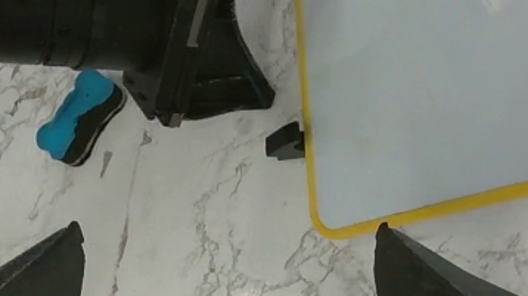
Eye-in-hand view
Are my fingertips within 20 cm of the blue eraser?
Answer:
no
